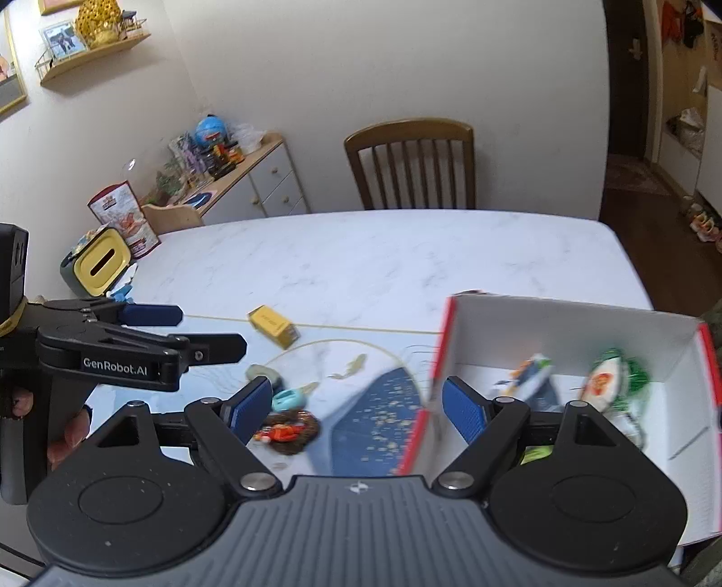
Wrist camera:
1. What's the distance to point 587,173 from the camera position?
1008 mm
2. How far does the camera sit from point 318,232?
654 mm
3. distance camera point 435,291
466 mm
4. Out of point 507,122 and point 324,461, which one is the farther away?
Point 507,122
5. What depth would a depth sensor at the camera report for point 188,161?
1093 mm
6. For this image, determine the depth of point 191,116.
1143 mm
